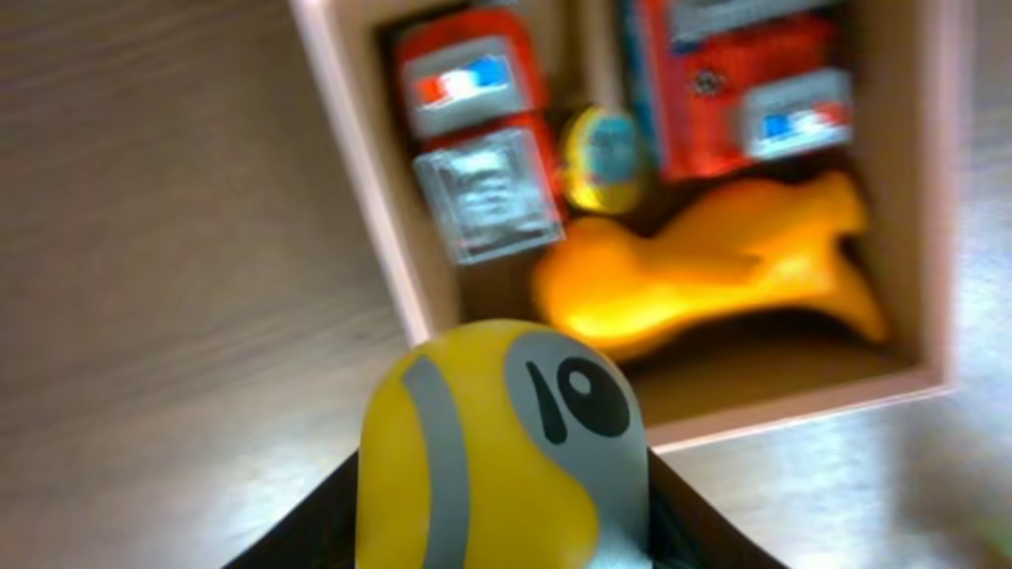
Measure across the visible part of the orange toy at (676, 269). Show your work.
Physical size: about 13.2 cm
Opposite edges: (534, 280), (844, 257)
Size in pixels = sqrt((844 - 534)^2 + (280 - 257)^2) = 311 px
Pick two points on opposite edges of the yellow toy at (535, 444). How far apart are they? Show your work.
Physical size: about 4.4 cm
Opposite edges: (361, 444), (645, 444)
Size in pixels = 645 - 361 = 284 px
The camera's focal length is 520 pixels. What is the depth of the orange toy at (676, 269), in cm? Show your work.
Distance from the camera = focal length * physical size / size in pixels = 520 * 13.2 / 311 = 22.1 cm
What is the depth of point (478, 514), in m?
0.065
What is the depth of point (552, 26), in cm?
24.1
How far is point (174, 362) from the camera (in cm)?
30.8
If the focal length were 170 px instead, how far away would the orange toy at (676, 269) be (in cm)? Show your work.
Distance from the camera = focal length * physical size / size in pixels = 170 * 13.2 / 311 = 7.2 cm
